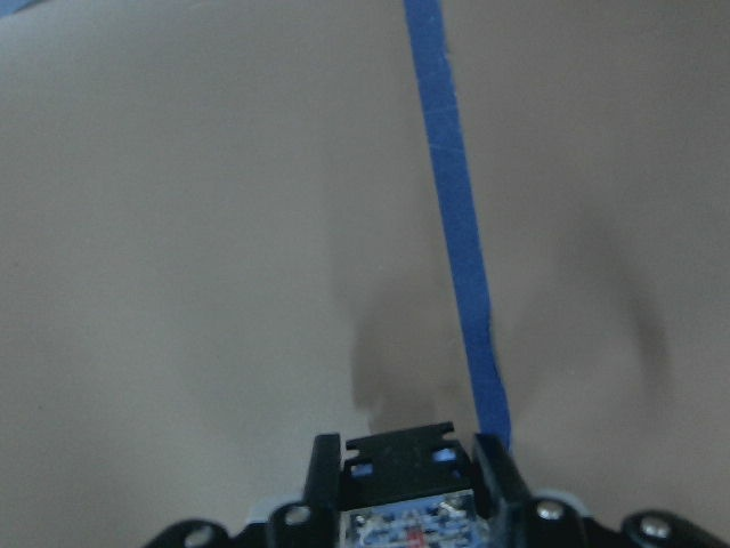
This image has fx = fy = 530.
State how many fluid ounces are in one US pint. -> One US pint is 16 US fluid ounces.
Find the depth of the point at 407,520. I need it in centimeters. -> Relative to the camera, the point at 407,520 sits at a depth of 13.5 cm.
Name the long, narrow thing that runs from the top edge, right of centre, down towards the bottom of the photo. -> It is a strip of blue tape.
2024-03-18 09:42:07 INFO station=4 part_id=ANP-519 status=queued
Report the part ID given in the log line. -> ANP-519
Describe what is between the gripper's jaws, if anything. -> Between the jaws is a black piece with a patterned blue-and-white area that has a bit of red.
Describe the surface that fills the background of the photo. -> It is a plain, flat, greyish-beige surface with soft shadows on it.
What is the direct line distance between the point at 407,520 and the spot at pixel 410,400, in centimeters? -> Taking depth into account, the point at 407,520 and the spot at pixel 410,400 are 4.1 cm apart.
